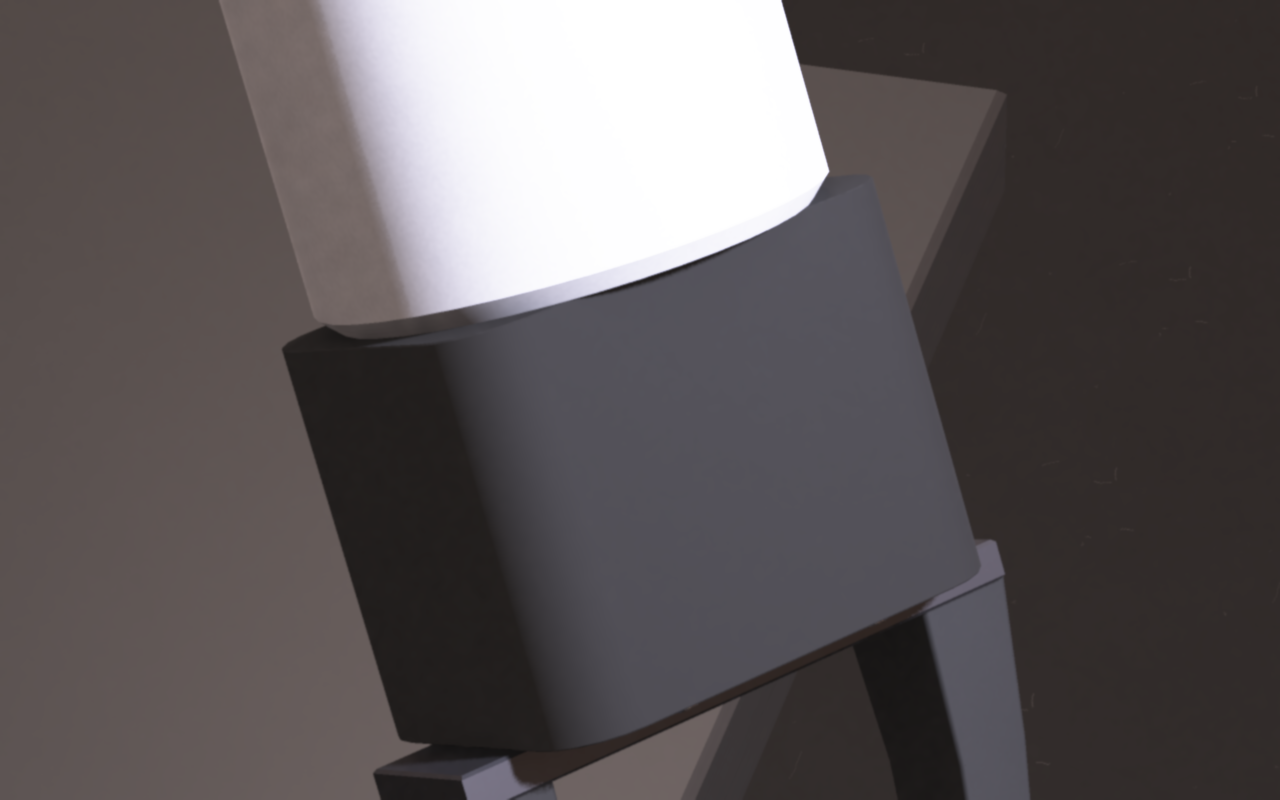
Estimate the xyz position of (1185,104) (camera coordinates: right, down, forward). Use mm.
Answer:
(308, -167, 2944)

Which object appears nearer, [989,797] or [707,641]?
[707,641]

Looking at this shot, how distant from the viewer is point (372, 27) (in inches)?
27.13

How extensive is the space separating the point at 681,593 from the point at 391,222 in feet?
0.209

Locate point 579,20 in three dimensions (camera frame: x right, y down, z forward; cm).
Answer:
(-0.8, -5.0, 68.7)

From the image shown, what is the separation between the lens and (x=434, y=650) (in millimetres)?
718

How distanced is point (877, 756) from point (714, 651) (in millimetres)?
1764

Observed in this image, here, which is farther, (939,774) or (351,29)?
(939,774)

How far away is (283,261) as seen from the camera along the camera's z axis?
3.750ft

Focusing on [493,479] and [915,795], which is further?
[915,795]

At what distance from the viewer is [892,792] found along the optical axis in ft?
8.005

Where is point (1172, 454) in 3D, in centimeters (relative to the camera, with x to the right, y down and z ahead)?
(27.2, 2.8, 266.2)

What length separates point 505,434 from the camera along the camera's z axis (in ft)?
2.270

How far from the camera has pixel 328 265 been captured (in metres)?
0.709

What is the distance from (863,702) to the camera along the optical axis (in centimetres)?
249.7

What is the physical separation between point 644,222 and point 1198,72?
2.308 m

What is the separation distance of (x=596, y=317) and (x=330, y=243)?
1.52 inches

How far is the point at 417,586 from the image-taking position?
2.347 ft

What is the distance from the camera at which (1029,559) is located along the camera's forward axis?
2590mm

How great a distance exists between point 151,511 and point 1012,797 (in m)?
0.345

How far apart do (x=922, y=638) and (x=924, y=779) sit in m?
0.024
